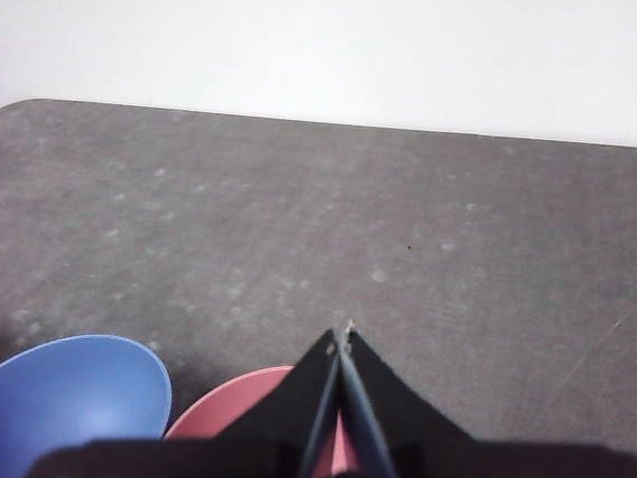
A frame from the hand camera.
Question: Estimate how far from the lens the spot at (294,53) is. Use metres. Use a full sentence.
Answer: Seen from the camera, the spot at (294,53) lies at a depth of 0.772 m.

Question: Would you say the spot at (271,237) is behind the spot at (218,299), depth-wise, from the camera's view? (yes/no)
Answer: yes

Question: Could you check which is nearer to the camera, the spot at (45,130) or the spot at (250,436)? Use a full sentence.
Answer: Between the spot at (250,436) and the spot at (45,130), the nearer to the camera turns out to be the spot at (250,436).

Question: Give me the depth of the spot at (260,245). Use metres. Use a full sentence.
Answer: The camera sees the spot at (260,245) at a depth of 0.566 m.

Question: Camera distance of the spot at (31,110) in metres? Use a full sentence.
Answer: From the viewpoint of this photo, the spot at (31,110) is 0.915 m away.

